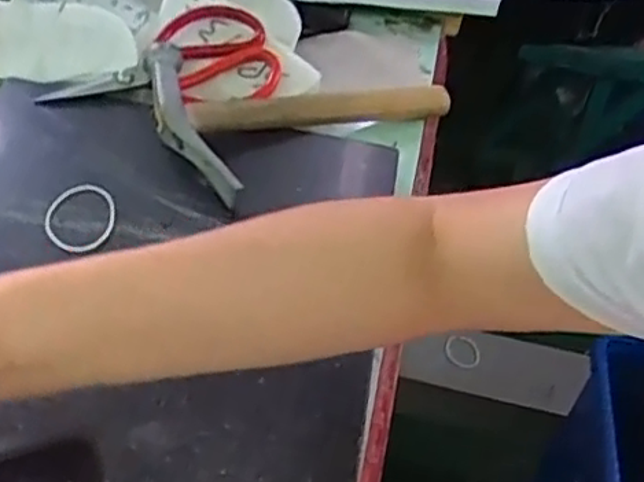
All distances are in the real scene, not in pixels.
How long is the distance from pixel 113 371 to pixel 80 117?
0.29 metres

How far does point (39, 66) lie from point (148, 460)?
362 millimetres

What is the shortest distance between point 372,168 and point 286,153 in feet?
0.21

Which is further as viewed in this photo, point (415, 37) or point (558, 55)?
point (558, 55)

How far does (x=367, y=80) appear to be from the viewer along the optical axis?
2.231ft

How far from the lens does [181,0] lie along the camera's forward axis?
2.150 ft

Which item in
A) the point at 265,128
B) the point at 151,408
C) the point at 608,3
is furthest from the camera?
the point at 608,3

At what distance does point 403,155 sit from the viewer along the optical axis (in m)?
0.61

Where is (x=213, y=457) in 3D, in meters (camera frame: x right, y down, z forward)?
(-0.058, 0.116, 0.423)

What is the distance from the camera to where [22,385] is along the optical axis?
12.64 inches

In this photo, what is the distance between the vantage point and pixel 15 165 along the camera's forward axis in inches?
21.28

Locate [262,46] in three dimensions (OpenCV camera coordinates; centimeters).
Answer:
(-4.6, -15.2, 63.2)

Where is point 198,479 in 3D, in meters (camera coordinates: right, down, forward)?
(-0.064, 0.125, 0.414)

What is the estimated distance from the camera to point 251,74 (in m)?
0.62

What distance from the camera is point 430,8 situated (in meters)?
0.70

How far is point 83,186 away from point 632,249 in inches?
14.40

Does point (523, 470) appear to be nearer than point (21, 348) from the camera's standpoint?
No

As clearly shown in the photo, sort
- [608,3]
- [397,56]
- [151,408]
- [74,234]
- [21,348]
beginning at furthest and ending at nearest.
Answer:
[608,3] > [397,56] > [74,234] > [151,408] > [21,348]

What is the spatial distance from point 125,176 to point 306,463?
0.24 meters

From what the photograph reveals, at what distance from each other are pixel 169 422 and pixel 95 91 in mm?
280

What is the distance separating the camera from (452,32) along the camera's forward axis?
0.71m

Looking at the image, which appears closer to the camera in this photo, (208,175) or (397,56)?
(208,175)

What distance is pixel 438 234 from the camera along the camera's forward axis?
381 mm
